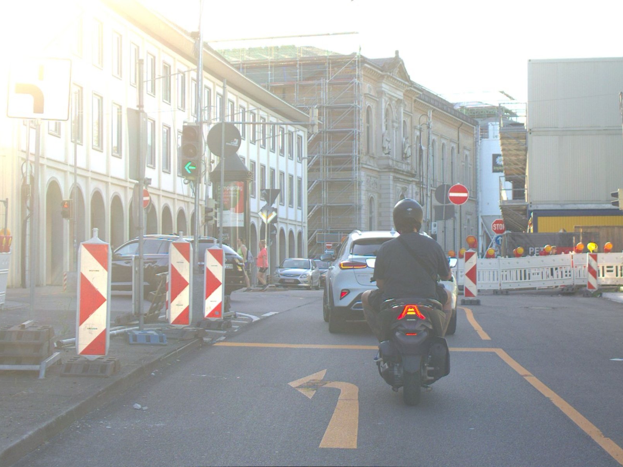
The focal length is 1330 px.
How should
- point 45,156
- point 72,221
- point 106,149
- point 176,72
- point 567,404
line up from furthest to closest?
point 176,72 > point 106,149 > point 72,221 > point 45,156 > point 567,404

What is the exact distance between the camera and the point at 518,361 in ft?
50.5

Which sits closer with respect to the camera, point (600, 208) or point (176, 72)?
point (600, 208)

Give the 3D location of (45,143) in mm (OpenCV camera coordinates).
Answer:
(-8792, -2955, 43987)

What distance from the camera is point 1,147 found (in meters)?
42.1

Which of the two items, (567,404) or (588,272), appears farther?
(588,272)

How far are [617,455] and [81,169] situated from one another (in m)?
40.1

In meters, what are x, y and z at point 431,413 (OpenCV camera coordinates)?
(0.96, 1.44, 10.76)

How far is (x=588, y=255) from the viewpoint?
130 ft

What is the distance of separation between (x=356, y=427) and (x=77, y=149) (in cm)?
3859

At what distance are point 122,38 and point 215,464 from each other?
151ft

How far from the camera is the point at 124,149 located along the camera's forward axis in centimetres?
5320

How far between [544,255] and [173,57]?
23.1m

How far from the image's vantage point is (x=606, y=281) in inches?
1506

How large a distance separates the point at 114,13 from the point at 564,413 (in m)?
43.6

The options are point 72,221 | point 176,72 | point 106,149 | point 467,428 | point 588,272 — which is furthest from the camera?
point 176,72

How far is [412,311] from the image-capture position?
35.7 feet

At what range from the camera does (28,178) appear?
1655 inches

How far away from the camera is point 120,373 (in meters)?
11.9

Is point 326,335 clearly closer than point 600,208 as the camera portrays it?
Yes

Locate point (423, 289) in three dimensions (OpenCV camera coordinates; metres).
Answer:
(0.93, 0.46, 11.02)

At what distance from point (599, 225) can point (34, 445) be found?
41.7 metres

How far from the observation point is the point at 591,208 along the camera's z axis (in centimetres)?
5351
